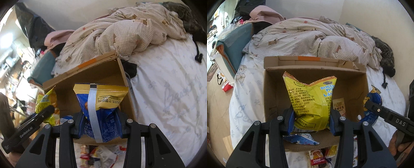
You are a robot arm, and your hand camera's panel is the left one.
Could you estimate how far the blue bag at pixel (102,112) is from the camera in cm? 8.6 cm.
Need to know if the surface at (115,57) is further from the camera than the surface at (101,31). No.
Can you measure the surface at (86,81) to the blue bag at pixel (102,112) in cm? 18.8 cm.
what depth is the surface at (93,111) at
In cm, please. 8.2 cm.
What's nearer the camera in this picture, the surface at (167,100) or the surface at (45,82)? The surface at (167,100).
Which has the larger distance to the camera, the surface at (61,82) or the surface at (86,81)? The surface at (86,81).
